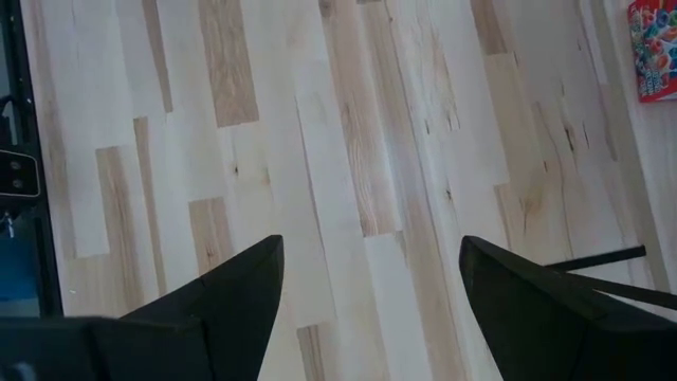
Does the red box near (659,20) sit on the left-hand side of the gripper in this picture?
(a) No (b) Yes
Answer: a
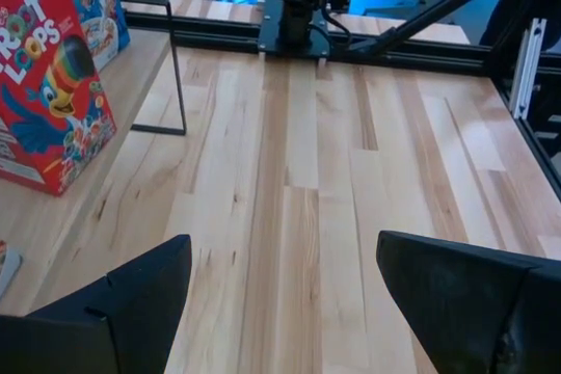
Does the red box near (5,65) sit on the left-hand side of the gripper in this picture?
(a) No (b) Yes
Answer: b
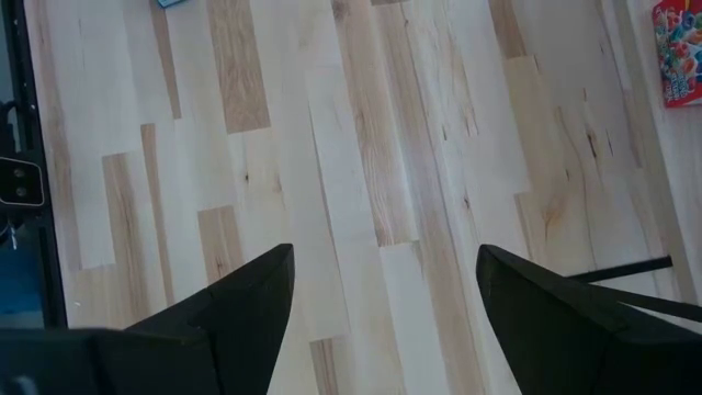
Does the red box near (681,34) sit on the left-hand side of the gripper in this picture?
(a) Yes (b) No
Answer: b
